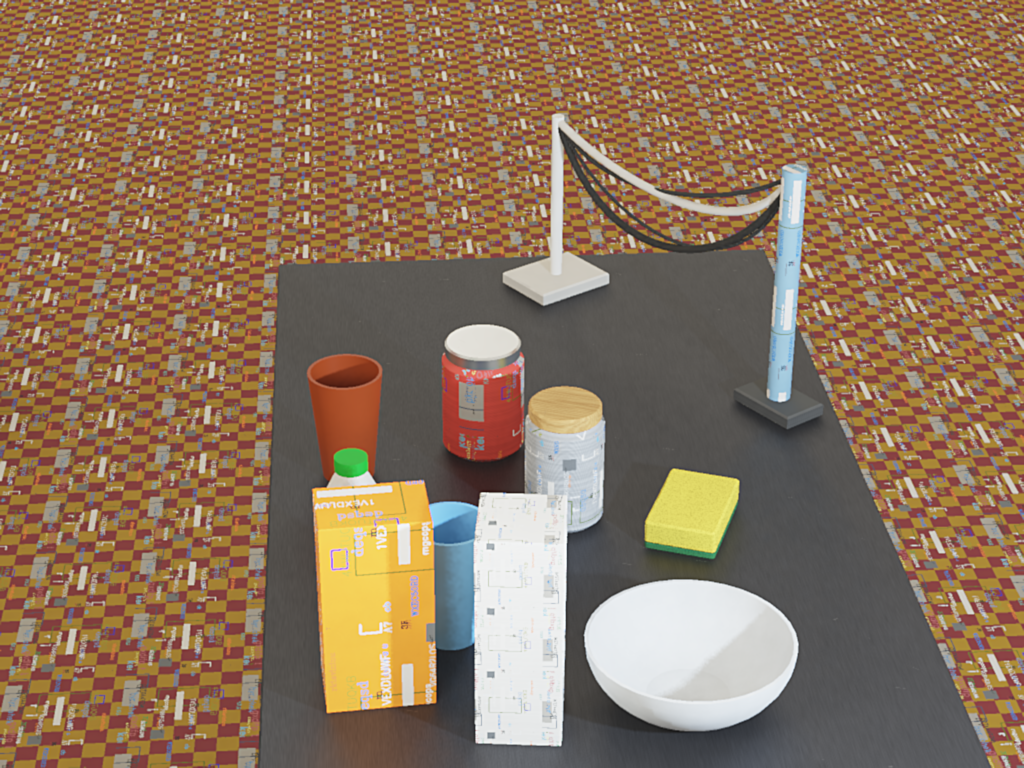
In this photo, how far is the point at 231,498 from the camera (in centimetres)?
334.3

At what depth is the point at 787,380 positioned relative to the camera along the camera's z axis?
219.1 centimetres

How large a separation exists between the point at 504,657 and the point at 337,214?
272.4 cm

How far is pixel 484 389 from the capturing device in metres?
2.07

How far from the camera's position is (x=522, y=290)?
2.45m

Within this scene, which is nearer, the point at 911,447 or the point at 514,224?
the point at 911,447

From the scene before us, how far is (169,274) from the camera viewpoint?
406.7 centimetres

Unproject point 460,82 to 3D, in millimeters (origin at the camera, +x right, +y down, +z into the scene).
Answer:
(-122, -716, 5000)

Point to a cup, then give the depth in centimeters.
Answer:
[345, 406], 202.6 centimeters

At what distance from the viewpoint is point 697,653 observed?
181.7cm

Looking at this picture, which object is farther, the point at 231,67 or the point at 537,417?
the point at 231,67

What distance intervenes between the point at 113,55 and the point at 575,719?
3724mm

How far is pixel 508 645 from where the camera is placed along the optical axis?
5.489ft

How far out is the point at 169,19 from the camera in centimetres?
540.0

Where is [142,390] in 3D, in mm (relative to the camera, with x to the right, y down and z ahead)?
(-642, 11, 3656)

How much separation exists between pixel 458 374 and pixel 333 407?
13.2cm

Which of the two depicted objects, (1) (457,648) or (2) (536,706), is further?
(1) (457,648)

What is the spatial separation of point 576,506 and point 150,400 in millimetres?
1780

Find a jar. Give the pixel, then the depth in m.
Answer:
(483, 393), 2.075 m
